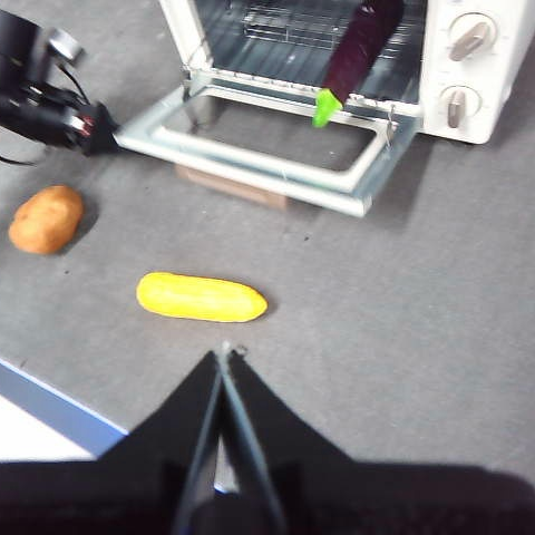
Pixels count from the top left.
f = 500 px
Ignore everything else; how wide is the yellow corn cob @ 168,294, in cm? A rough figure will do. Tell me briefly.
The yellow corn cob @ 168,294 has a width of 4 centimetres.
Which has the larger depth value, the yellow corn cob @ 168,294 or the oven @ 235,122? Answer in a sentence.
Ranking the yellow corn cob @ 168,294 and the oven @ 235,122 by depth, the farther comes out as the oven.
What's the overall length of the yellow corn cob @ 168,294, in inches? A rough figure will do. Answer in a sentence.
The estimated length of the yellow corn cob @ 168,294 is 5 inches.
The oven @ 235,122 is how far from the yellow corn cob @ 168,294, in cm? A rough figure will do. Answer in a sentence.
The estimated distance from the oven @ 235,122 to the yellow corn cob @ 168,294 is 27 centimetres.
